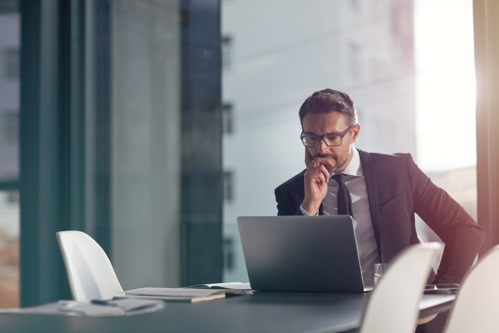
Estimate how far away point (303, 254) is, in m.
3.03
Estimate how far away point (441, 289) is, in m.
3.08
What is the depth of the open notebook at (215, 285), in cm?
329.8
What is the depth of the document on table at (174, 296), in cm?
304.7
